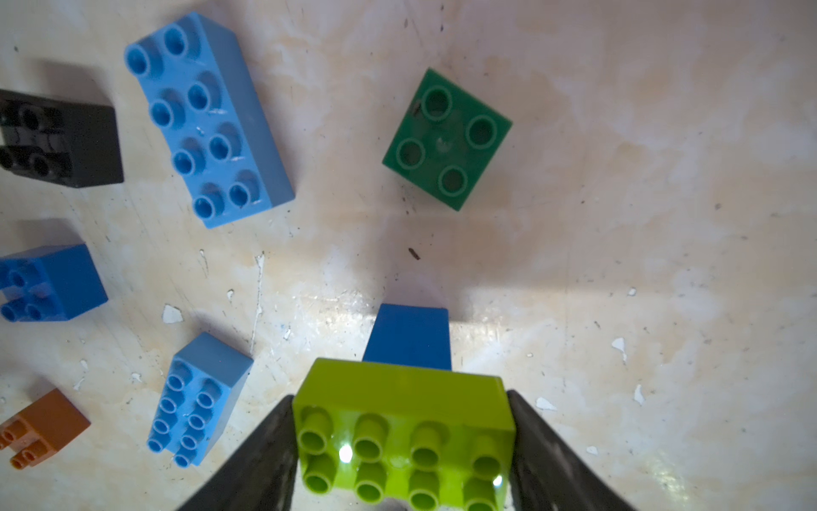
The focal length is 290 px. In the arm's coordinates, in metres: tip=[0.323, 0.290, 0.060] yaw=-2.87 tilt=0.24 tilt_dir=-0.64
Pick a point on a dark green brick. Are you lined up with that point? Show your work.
Dark green brick: pixel (441, 158)
Where the gripper would land: (401, 410)
Offset right in the image ≈ 0.010 m
Offset up in the image ≈ 0.075 m
Image right, in the arm's axes = (cos(yaw), sin(yaw)) = (cos(-2.87), sin(-2.87)) = (-0.963, -0.268)
Image up, in the arm's axes = (-sin(yaw), cos(yaw)) = (0.268, -0.963)
Move = offset right × image right + offset up × image up = 0.010 × (-0.963, -0.268) + 0.075 × (0.268, -0.963) = (0.010, -0.075) m
Target = tip + move = (0.323, 0.290) + (0.010, -0.075) = (0.333, 0.215) m
Distance to move = √(0.010² + (-0.075)²) = 0.076 m
Lined up (within 0.02 m)? 0.076 ≥ 0.02, so no
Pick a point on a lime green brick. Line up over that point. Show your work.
Lime green brick: pixel (424, 428)
Where the gripper would land: (401, 410)
Offset right in the image ≈ 0.008 m
Offset up in the image ≈ 0.007 m, ignoring height (the point only appears below the landing spot because of the viewpoint)
Image right, in the arm's axes = (cos(yaw), sin(yaw)) = (cos(-2.87), sin(-2.87)) = (-0.963, -0.268)
Image up, in the arm's axes = (-sin(yaw), cos(yaw)) = (0.268, -0.963)
Move = offset right × image right + offset up × image up = 0.008 × (-0.963, -0.268) + 0.007 × (0.268, -0.963) = (-0.006, -0.009) m
Target = tip + move = (0.323, 0.290) + (-0.006, -0.009) = (0.317, 0.281) m
Distance to move = √((-0.006)² + (-0.009)²) = 0.011 m
Lined up before the move (within 0.02 m)? 0.011 < 0.02, so yes
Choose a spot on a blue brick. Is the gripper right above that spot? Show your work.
Blue brick: pixel (185, 62)
Where the gripper would land: (401, 410)
Offset right in the image ≈ -0.079 m
Offset up in the image ≈ 0.104 m
Image right, in the arm's axes = (cos(yaw), sin(yaw)) = (cos(-2.87), sin(-2.87)) = (-0.963, -0.268)
Image up, in the arm's axes = (-sin(yaw), cos(yaw)) = (0.268, -0.963)
Move = offset right × image right + offset up × image up = -0.079 × (-0.963, -0.268) + 0.104 × (0.268, -0.963) = (0.104, -0.079) m
Target = tip + move = (0.323, 0.290) + (0.104, -0.079) = (0.427, 0.211) m
Distance to move = √(0.104² + (-0.079)²) = 0.131 m
Lined up (within 0.02 m)? 0.131 ≥ 0.02, so no
